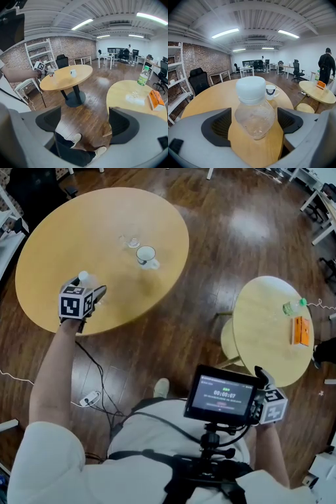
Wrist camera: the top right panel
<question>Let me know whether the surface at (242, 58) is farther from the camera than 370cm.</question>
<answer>yes</answer>
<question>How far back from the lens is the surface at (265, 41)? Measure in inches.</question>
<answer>122.1in</answer>
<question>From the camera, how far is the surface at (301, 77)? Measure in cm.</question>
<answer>251.7cm</answer>
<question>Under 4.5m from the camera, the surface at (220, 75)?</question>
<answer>yes</answer>
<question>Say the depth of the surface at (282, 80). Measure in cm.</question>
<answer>251.0cm</answer>
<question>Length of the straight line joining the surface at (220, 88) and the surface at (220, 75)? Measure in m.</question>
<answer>2.288m</answer>
